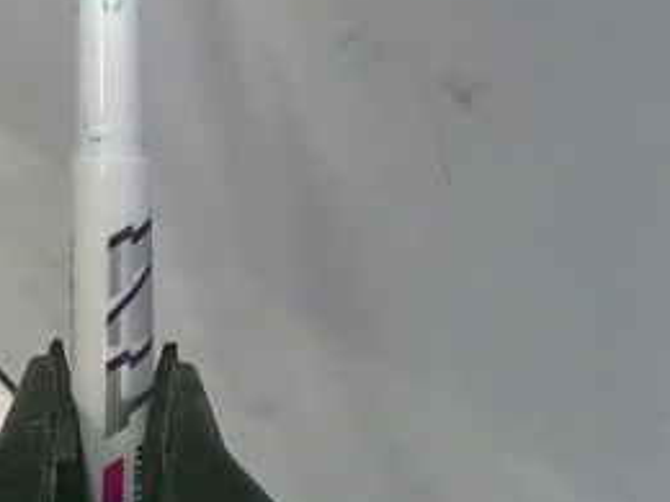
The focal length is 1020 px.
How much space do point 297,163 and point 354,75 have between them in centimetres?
2.6

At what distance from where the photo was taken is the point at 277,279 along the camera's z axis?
208 mm

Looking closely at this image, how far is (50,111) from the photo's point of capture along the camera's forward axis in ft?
0.752

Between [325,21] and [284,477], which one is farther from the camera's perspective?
[284,477]

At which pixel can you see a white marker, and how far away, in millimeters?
[109,119], 117 millimeters

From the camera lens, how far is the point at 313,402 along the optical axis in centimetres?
22.5

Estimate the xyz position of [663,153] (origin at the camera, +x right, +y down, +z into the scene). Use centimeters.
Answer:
(4.1, -1.2, 13.6)

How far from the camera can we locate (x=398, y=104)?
160mm

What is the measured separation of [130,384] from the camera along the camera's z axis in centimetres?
11.7

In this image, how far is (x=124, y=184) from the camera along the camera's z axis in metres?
0.118

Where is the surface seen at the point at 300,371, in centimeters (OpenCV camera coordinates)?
(-0.8, 2.6, 22.2)

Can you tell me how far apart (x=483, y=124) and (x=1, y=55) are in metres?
0.128

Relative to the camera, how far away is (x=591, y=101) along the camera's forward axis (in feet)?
0.454

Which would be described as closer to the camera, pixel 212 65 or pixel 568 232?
pixel 568 232

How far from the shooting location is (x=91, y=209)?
117mm

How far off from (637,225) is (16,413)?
0.282ft

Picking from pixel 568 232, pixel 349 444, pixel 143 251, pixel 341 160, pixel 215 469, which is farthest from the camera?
pixel 349 444

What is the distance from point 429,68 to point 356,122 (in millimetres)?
19
